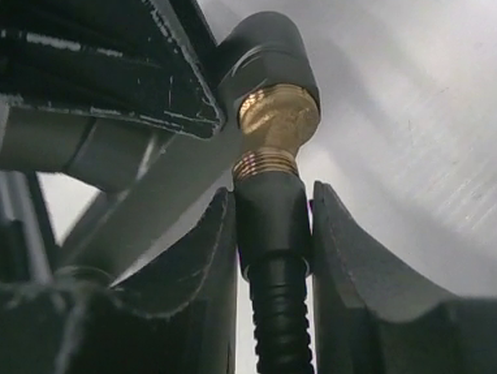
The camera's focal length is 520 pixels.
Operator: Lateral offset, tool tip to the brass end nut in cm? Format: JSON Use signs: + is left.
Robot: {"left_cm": -0.1}
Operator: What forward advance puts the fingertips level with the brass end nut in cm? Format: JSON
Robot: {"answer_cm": 2.1}
